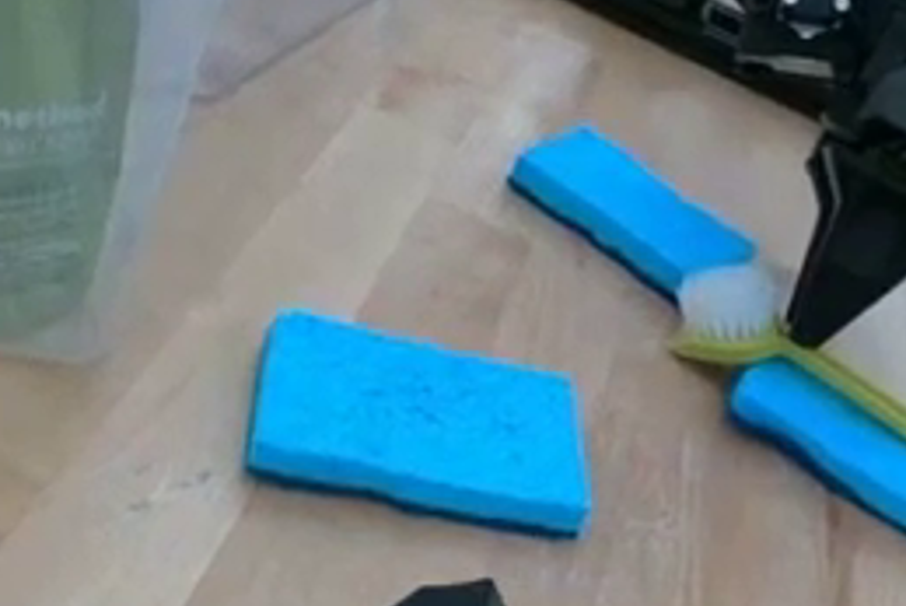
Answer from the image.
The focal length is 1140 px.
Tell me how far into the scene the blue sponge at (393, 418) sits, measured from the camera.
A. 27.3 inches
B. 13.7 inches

B. 13.7 inches

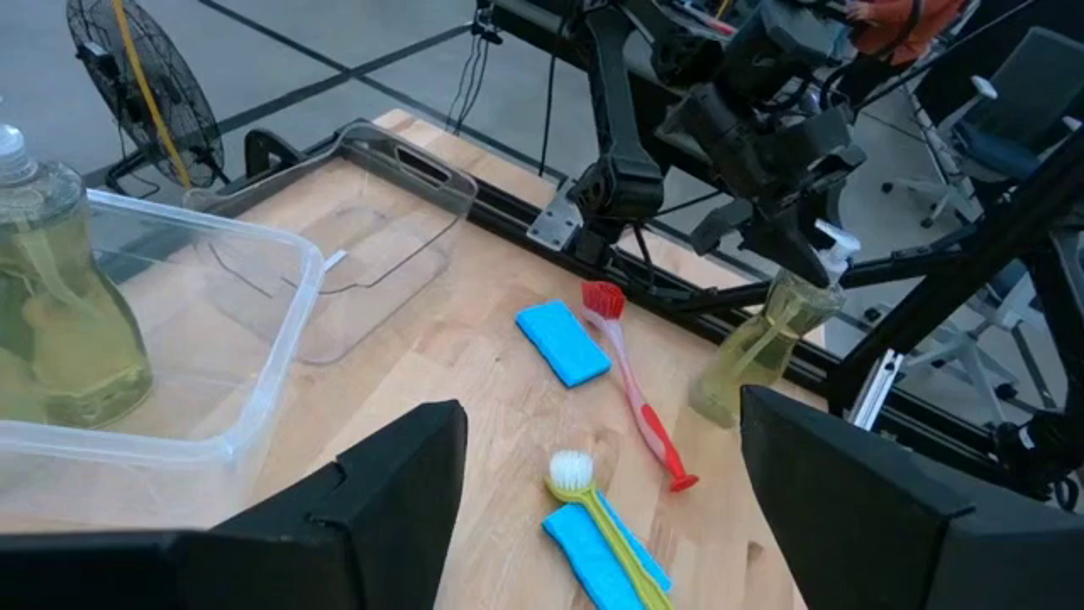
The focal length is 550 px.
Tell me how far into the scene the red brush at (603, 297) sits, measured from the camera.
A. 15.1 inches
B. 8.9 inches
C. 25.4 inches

C. 25.4 inches

